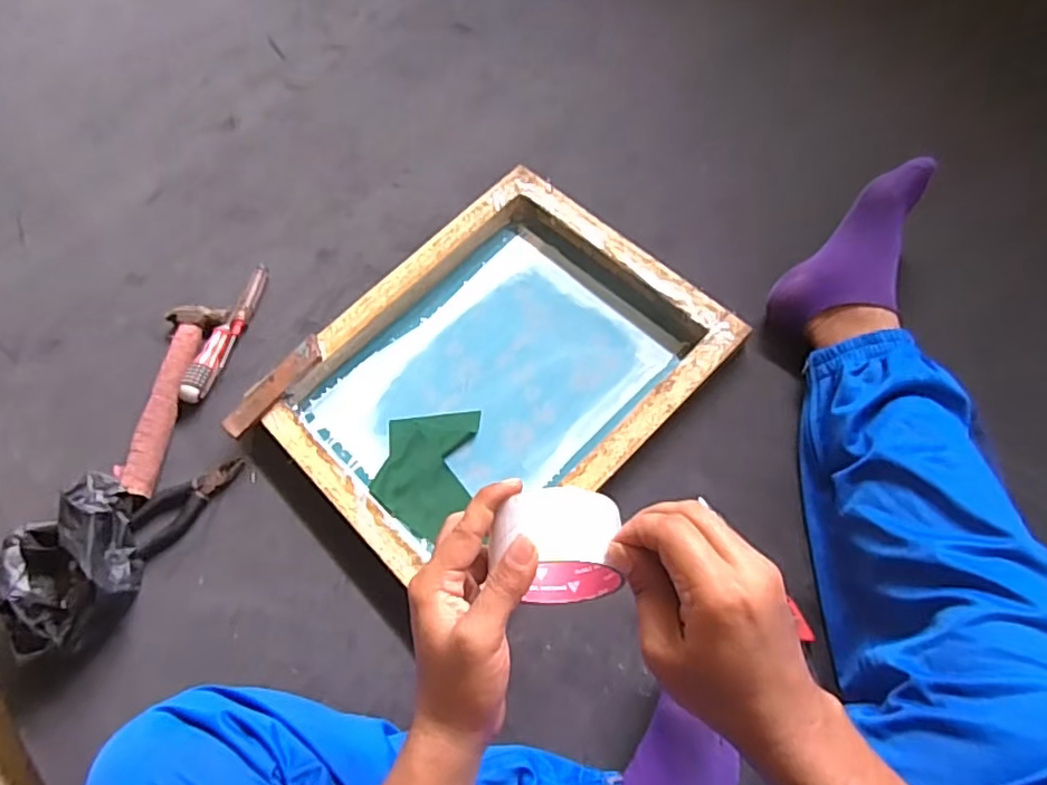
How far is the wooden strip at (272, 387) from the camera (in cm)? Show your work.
Edge pixels: (227, 433), (318, 342)
Actual size across the view ≈ 15.5 cm
Size in pixels = √((318 - 227)² + (433 - 342)²) = 129 px
Focal length ≈ 660 px
Distance from the camera = focal length × actual size / size in pixels = 660 × 15.5 / 129 = 79.3 cm
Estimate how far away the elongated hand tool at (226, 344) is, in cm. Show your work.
Edge pixels: (268, 269), (183, 404)
Actual size across the view ≈ 20.7 cm
Size in pixels = √((268 - 183)² + (404 - 269)²) = 160 px
Distance from the camera = focal length × actual size / size in pixels = 660 × 20.7 / 160 = 85.4 cm
